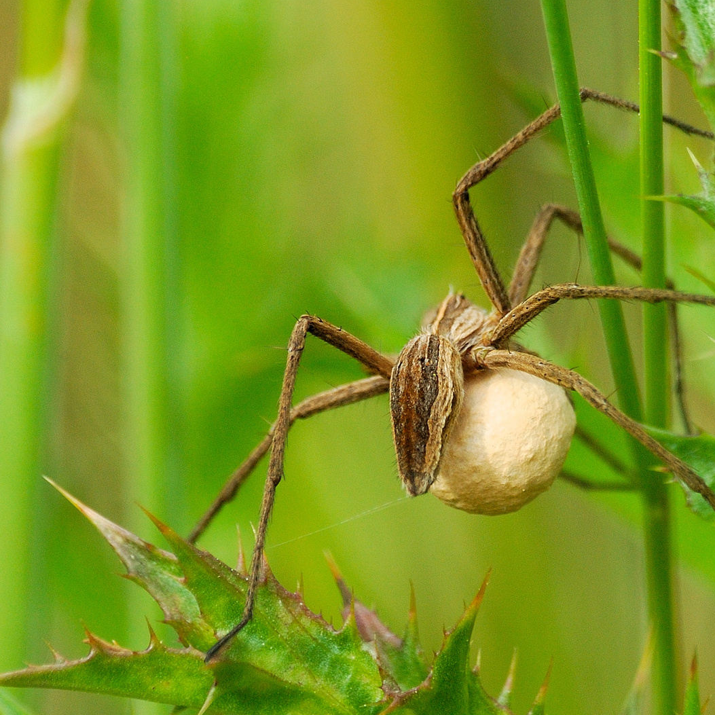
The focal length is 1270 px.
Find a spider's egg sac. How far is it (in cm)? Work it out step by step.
Position in the image: (504, 443)
Endpoints: (460, 508), (545, 381)
Apparent size = √((545 − 460)² + (508 − 381)²) = 153 px
Actual size ≈ 1.0 cm
Depth = focal length × actual size / apparent size = 1270 × 1.0 / 153 = 8.3 cm
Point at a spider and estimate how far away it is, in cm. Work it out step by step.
Position in the image: (470, 362)
Endpoints: (193, 541), (711, 134)
Apparent size = √((711 − 193)² + (541 − 134)²) = 659 px
Actual size ≈ 4.6 cm
Depth = focal length × actual size / apparent size = 1270 × 4.6 / 659 = 8.9 cm
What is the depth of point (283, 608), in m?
0.072
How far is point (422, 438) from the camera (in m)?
0.087
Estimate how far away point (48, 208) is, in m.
0.090
